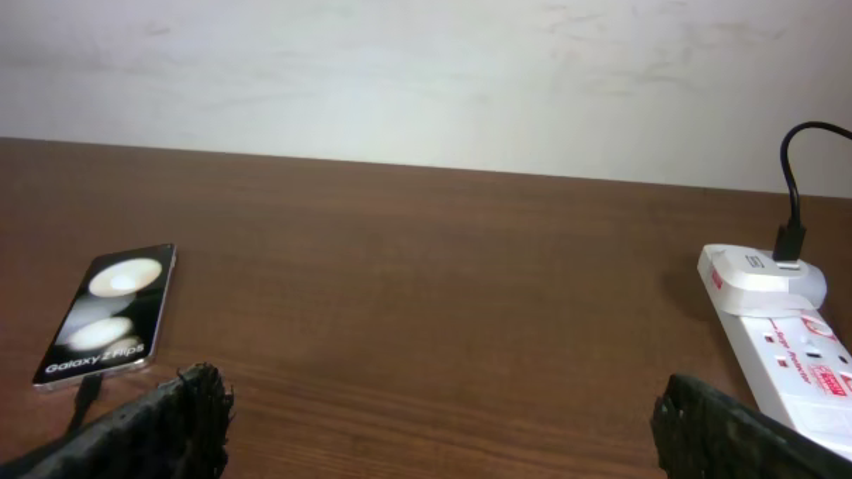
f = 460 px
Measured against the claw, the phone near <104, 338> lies left.
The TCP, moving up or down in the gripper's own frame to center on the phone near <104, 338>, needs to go 15cm down.
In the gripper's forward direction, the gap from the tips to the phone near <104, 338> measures 20cm.
